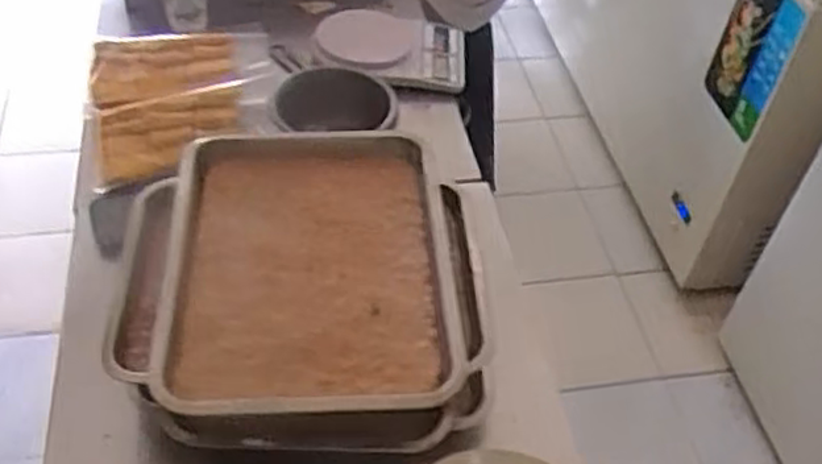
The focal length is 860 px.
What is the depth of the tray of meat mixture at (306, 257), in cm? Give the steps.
Edges: (151, 337), (461, 337)
Actual size ≈ 29.4 cm
Size in pixels = 461 - 151 = 310 px
Depth = focal length × actual size / size in pixels = 860 × 29.4 / 310 = 81.6 cm
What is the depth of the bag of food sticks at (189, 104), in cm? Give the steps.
Edges: (87, 85), (275, 85)
Actual size ≈ 23.8 cm
Size in pixels = 275 - 87 = 188 px
Depth = focal length × actual size / size in pixels = 860 × 23.8 / 188 = 108.9 cm
